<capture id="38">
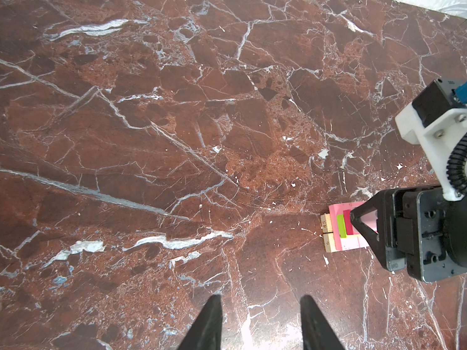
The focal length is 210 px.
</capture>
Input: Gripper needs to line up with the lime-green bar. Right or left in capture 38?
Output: right
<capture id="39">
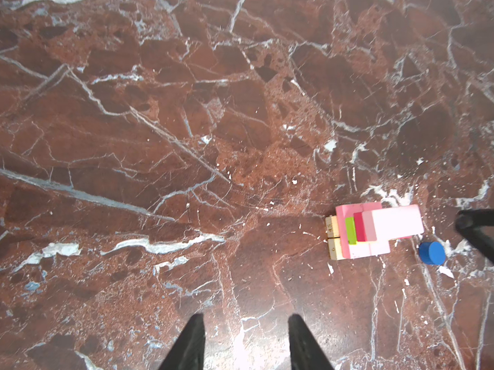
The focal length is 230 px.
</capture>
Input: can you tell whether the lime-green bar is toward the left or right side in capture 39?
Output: right
